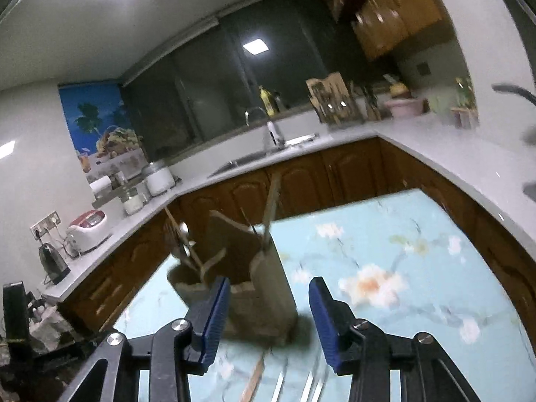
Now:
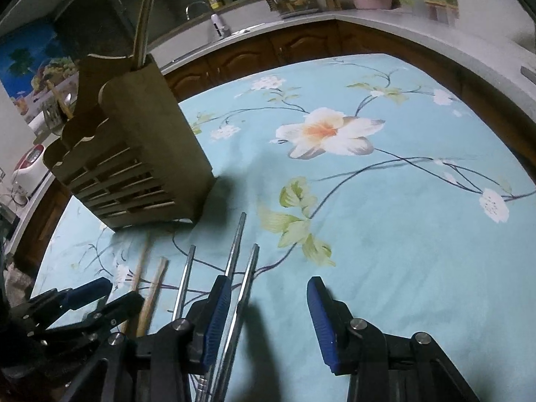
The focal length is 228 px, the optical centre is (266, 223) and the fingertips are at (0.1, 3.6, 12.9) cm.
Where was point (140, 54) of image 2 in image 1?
[267, 236]
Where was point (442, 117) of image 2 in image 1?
[451, 266]
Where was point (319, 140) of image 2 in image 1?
[367, 295]
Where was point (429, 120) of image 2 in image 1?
[441, 271]
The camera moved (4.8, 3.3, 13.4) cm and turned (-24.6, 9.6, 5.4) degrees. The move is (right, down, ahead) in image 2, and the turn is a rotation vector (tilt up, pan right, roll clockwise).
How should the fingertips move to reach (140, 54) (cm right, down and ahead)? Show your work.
In image 1: (267, 236)
Lens distortion: too large to triangulate
Depth by eye ≈ 11.7 cm
Right of the camera ≈ -9.6 cm
Down from the camera ≈ -12.9 cm
From the fingertips = (right, down, depth) − fingertips = (-9.6, -12.9, 11.7) − (0.1, 3.6, 12.9) = (-9.7, -16.5, -1.2) cm
Would closing now pinch that exact spot? no
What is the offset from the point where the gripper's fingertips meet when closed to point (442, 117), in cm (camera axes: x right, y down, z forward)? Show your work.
In image 1: (451, 266)
Lens distortion: too large to triangulate
Depth by eye ≈ 17.0 cm
Right of the camera ≈ 19.0 cm
Down from the camera ≈ -11.4 cm
From the fingertips = (right, down, depth) − fingertips = (19.0, -11.4, 17.0) − (0.1, 3.6, 12.9) = (18.9, -15.0, 4.1) cm
Would closing now pinch that exact spot? no
